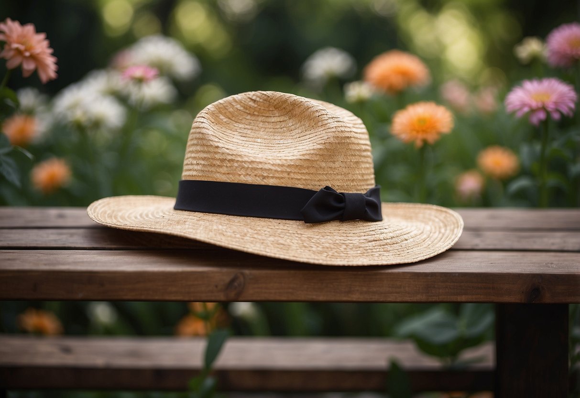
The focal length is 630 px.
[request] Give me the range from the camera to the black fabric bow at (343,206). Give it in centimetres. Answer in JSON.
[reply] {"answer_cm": 58.4}
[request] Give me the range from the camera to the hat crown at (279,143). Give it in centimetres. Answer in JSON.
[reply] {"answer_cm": 62.0}
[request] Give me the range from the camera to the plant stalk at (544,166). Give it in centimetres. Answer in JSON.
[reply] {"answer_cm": 78.0}
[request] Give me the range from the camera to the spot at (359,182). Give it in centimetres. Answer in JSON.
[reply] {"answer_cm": 62.0}
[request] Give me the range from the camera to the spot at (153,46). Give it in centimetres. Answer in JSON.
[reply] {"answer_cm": 102.3}
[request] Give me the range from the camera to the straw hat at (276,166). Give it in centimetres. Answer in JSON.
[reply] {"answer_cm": 57.9}
